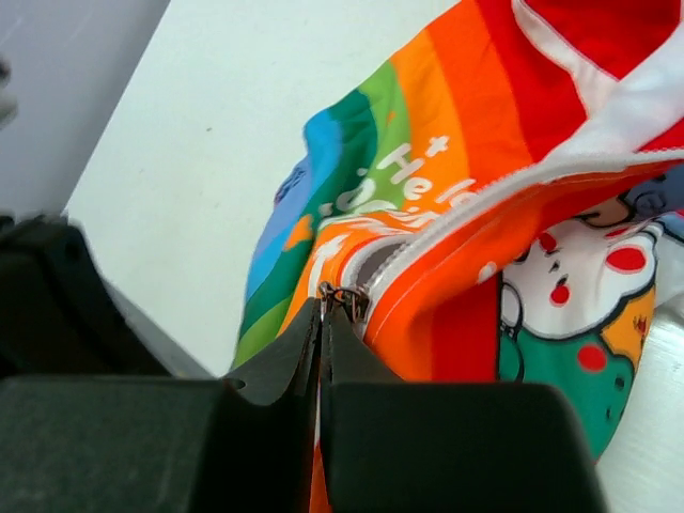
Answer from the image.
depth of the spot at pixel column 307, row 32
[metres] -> 0.428 metres
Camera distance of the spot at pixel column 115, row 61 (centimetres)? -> 63.7 centimetres
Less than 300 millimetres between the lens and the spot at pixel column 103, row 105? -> nope
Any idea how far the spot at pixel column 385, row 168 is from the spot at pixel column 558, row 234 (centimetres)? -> 12.6 centimetres
